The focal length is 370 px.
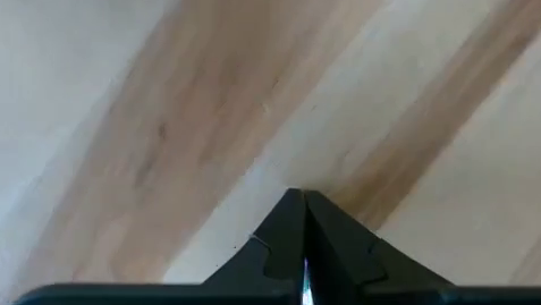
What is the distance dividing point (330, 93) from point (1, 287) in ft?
0.340

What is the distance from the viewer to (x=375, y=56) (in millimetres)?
100

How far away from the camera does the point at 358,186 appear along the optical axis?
0.107 m

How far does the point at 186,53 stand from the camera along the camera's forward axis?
94 millimetres

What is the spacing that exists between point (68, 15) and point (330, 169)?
3.07 inches

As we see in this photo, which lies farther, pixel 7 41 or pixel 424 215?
pixel 424 215

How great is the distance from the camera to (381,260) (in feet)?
0.215

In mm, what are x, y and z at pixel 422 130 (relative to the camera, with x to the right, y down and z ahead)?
(44, -6, 106)

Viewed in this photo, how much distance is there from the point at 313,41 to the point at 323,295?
63 millimetres

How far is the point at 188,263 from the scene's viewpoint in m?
0.105

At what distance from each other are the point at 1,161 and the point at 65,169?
1.5 cm

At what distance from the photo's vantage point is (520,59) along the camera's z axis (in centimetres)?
10.6

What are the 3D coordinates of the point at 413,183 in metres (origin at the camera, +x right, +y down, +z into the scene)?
(0.043, 0.009, 0.109)

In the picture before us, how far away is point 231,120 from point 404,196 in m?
0.056

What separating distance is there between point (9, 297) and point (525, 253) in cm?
15.8

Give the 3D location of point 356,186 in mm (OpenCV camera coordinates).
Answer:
(25, 10, 107)

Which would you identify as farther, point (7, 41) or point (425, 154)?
point (425, 154)

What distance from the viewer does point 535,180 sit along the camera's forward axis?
0.377 feet

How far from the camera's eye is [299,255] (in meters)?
0.068

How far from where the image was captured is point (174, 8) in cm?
9.1
